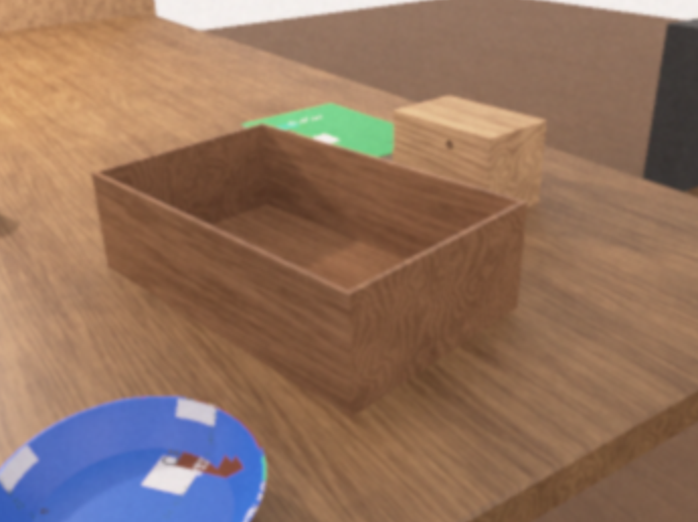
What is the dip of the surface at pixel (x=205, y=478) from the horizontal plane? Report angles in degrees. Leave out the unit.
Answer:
0
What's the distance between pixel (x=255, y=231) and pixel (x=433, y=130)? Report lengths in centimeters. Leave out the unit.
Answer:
17.7
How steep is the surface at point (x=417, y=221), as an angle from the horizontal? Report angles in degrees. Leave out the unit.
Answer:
90
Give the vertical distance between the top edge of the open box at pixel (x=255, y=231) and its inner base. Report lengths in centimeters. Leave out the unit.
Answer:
7.5
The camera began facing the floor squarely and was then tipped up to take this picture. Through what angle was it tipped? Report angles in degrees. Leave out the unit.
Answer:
63
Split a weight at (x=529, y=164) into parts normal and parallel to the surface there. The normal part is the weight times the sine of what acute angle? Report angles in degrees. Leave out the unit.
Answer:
0
